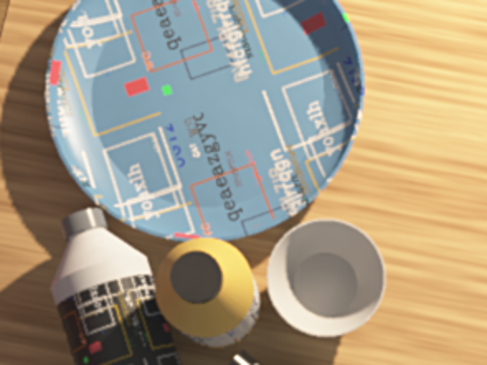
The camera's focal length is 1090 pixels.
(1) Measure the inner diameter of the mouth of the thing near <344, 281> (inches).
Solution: 3
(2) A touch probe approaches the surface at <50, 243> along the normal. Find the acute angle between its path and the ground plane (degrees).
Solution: 90
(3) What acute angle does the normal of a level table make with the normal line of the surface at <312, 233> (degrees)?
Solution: 67
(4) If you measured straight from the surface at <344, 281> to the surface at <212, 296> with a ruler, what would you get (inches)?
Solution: 7
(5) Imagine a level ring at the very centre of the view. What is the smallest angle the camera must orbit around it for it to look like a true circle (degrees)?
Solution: 13
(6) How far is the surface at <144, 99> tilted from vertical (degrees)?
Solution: 90
